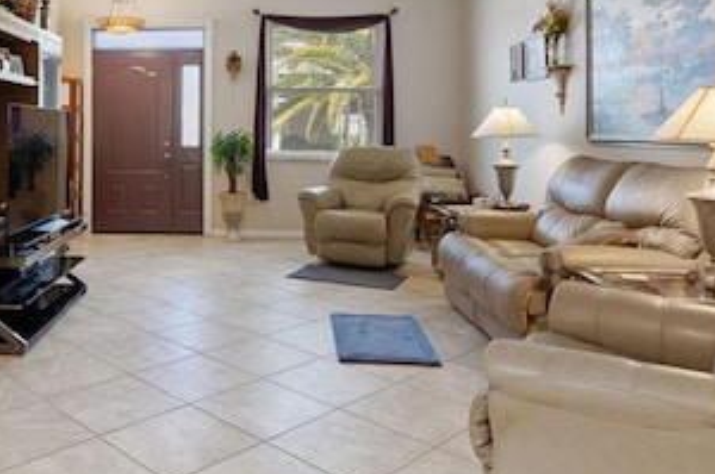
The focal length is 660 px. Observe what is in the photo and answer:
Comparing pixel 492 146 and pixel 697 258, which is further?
pixel 492 146

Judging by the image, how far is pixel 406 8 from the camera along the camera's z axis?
7.15 m

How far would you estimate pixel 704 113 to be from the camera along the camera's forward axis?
304 cm

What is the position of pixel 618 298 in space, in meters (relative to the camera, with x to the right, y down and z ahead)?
(0.81, 0.17, 2.46)

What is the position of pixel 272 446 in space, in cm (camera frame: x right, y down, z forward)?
(-35, 78, 264)

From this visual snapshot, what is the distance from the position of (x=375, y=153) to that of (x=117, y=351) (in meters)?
3.41

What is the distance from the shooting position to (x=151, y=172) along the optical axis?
6994 mm

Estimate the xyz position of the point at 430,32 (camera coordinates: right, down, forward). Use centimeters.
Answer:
(75, -224, 723)

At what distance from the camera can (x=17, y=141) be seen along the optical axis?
3.43 metres

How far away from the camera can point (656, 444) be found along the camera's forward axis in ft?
5.95

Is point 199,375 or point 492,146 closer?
point 199,375

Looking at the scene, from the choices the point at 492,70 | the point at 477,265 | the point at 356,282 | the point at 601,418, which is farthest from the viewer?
the point at 492,70

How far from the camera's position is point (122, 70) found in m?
6.73

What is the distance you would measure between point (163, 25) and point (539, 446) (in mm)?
6104

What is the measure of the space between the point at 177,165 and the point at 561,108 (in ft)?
12.7

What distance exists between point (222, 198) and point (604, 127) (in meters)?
3.74

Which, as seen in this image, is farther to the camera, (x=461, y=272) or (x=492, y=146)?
(x=492, y=146)

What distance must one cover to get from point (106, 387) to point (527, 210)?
3023 millimetres

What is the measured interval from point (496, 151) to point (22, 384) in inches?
192

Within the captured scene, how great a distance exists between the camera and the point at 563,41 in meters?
5.11

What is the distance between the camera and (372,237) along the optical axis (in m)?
5.68

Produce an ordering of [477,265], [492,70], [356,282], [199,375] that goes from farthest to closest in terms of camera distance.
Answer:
[492,70] > [356,282] > [477,265] > [199,375]

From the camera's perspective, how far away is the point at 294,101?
7151 mm
